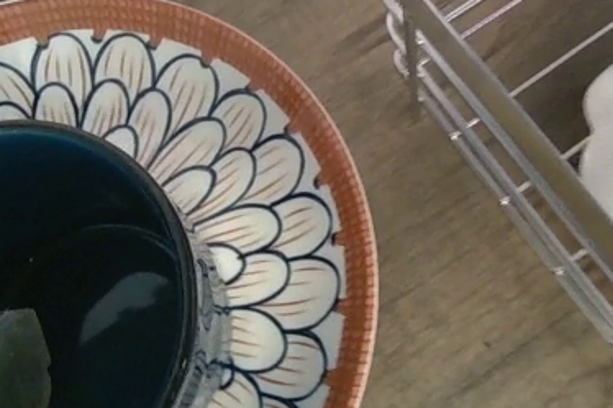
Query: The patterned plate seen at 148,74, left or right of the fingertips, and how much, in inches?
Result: left: 2.8 in
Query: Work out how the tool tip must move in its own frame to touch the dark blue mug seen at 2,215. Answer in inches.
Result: left: 3.8 in / down: 1.2 in / forward: 3.2 in
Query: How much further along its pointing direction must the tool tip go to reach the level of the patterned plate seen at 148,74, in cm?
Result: 15.2 cm
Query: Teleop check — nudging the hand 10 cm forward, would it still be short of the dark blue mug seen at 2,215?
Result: no
